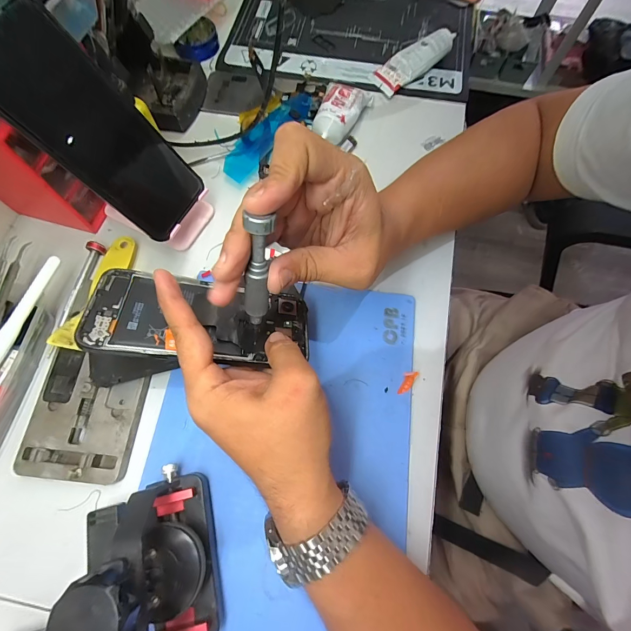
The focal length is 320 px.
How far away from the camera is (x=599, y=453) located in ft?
0.846

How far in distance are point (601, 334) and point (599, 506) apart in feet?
0.507

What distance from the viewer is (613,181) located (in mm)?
280

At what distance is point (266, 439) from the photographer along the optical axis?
18.2cm

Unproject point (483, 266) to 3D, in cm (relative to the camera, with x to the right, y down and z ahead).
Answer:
(65.5, -18.8, 127.3)

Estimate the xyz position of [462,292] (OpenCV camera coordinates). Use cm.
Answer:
(25.1, -3.8, 55.4)

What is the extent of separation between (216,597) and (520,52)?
59.13 inches

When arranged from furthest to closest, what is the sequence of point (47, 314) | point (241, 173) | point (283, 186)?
1. point (241, 173)
2. point (47, 314)
3. point (283, 186)

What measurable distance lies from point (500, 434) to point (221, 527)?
0.295 metres

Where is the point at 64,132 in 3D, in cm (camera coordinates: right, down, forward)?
(-18.6, -13.5, 24.6)

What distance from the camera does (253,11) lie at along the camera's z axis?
49.7cm

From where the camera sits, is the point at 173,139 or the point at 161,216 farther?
the point at 173,139

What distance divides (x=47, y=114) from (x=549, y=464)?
0.476 m

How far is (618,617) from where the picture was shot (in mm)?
207

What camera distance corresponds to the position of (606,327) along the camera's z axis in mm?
308

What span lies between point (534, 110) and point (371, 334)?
0.274m

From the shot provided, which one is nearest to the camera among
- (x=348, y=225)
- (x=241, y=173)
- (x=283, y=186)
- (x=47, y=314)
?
(x=283, y=186)

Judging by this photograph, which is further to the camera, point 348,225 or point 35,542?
point 35,542

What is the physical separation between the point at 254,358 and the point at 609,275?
4.983 feet

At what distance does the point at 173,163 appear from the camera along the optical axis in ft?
1.009

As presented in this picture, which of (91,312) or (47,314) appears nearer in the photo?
(91,312)

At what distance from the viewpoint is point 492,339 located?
44.8cm

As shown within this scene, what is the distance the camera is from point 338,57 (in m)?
0.460
